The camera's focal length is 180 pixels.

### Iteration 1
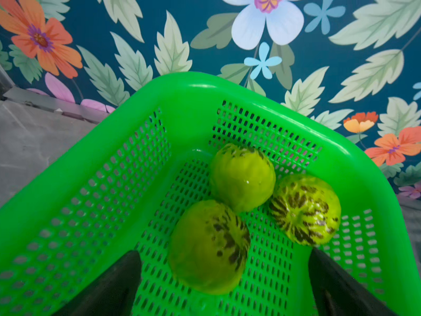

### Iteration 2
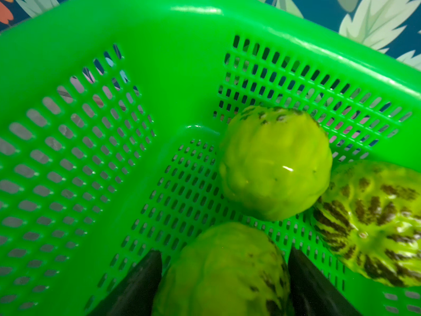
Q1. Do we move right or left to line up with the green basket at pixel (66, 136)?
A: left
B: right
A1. A


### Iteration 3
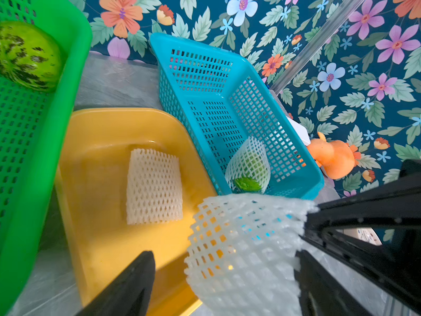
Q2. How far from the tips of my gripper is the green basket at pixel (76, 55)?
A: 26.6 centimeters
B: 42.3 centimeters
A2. A


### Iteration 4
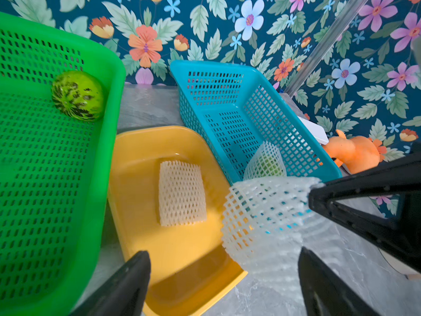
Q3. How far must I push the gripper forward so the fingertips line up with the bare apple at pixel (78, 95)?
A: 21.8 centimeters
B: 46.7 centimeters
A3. A

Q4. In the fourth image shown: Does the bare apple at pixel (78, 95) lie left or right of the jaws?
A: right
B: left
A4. B

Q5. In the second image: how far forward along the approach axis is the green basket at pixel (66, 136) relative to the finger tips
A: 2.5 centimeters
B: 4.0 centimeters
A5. A

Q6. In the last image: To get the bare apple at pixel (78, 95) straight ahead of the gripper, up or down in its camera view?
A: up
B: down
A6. A

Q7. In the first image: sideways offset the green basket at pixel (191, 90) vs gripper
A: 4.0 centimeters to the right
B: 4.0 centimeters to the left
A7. B

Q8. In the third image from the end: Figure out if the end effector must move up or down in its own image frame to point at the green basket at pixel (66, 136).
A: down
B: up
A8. B

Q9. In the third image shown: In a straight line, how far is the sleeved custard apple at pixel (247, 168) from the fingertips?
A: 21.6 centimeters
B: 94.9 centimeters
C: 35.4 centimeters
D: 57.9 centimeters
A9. A

